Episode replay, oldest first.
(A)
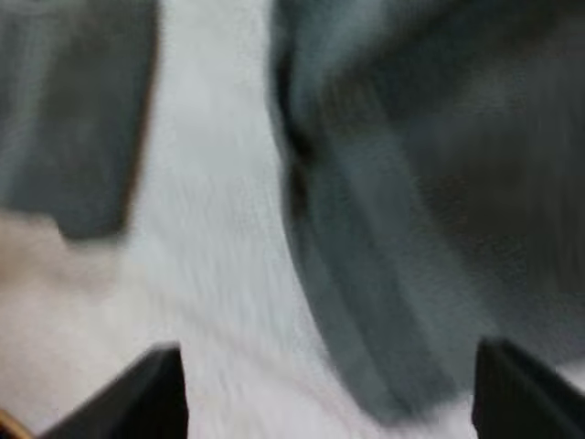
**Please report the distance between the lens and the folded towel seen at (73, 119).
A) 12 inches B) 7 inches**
A) 12 inches

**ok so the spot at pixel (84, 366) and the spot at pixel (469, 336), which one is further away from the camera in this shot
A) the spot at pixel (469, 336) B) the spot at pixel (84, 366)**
B) the spot at pixel (84, 366)

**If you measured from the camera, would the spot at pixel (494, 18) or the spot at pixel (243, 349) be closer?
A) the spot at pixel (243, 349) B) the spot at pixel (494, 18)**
B) the spot at pixel (494, 18)

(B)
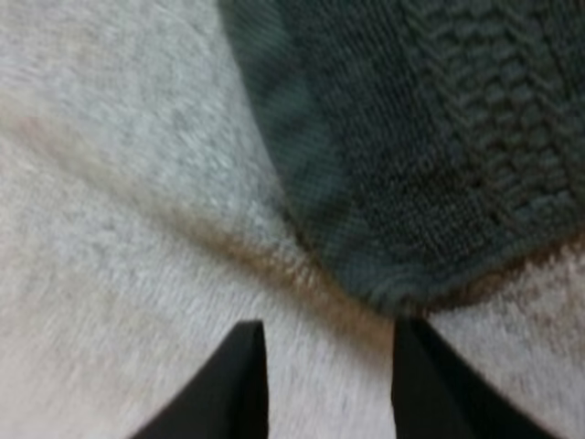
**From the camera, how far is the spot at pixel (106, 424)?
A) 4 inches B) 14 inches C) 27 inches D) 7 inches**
D) 7 inches

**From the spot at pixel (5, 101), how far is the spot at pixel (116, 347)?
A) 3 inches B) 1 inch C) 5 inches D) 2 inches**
A) 3 inches

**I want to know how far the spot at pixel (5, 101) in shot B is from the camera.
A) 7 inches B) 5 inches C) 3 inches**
A) 7 inches

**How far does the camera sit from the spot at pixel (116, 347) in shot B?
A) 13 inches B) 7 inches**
B) 7 inches

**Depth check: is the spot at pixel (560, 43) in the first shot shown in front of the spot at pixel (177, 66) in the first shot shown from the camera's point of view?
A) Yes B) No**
A) Yes

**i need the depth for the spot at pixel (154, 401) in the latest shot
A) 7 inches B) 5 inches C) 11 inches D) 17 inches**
A) 7 inches

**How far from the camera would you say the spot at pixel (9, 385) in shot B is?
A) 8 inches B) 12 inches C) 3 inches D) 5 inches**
A) 8 inches

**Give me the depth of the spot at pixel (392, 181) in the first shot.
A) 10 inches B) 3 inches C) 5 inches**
A) 10 inches

